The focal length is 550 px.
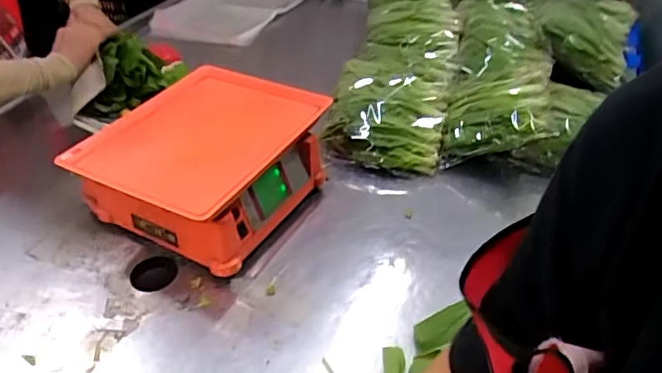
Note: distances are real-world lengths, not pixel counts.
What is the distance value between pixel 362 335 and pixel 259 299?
0.130 metres

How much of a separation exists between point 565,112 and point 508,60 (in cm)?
19.5

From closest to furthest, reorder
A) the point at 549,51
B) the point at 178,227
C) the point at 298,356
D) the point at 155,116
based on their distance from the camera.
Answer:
1. the point at 298,356
2. the point at 178,227
3. the point at 155,116
4. the point at 549,51

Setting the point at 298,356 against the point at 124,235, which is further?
the point at 124,235

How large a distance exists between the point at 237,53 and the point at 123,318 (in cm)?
76.8

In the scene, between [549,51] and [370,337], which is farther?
[549,51]

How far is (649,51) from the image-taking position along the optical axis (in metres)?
1.032

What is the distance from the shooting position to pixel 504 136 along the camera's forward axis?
78.9 cm

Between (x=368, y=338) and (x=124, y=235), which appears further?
(x=124, y=235)

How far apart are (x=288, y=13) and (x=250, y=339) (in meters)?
0.841

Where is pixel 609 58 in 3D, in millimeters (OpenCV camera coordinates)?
(481, -221, 957)

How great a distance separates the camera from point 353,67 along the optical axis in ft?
2.877

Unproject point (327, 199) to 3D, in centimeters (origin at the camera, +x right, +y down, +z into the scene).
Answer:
(-0.5, 1.9, 80.5)

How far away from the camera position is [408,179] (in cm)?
82.3

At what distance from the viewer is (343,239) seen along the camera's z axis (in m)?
0.729

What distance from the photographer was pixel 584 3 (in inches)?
44.04

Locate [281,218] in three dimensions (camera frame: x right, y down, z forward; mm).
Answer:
(-67, 43, 749)

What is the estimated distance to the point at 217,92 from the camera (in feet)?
2.587

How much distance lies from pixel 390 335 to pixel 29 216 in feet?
1.690

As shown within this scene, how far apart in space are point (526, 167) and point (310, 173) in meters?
0.325

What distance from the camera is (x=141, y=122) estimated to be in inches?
29.46

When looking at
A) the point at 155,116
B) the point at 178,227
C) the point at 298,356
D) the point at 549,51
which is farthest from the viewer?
the point at 549,51

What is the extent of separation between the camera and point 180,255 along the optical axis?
69.7 cm
